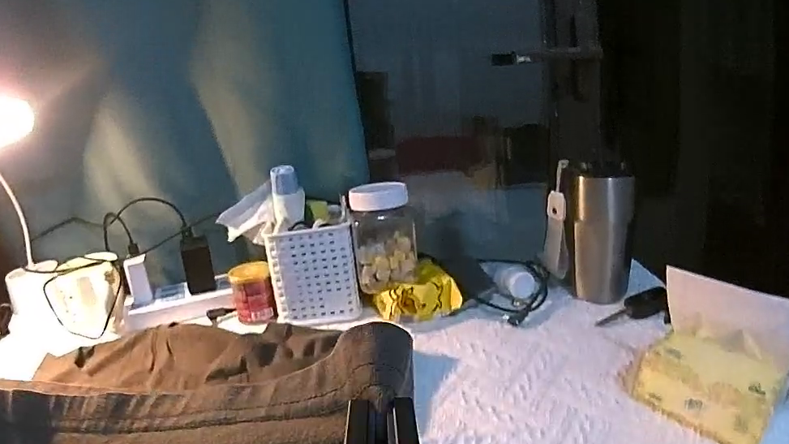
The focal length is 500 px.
A gripper closing on the jar at [384, 239] needs an opening of about 6.8 cm.
At its longest, the jar at [384, 239] measures roughly 11.5 cm.
In camera coordinates, the jar at [384, 239] has a depth of 54.3 cm.
In the real scene, the white basket at [312, 265] and the jar at [384, 239] are separated by 8.4 cm, point to point.
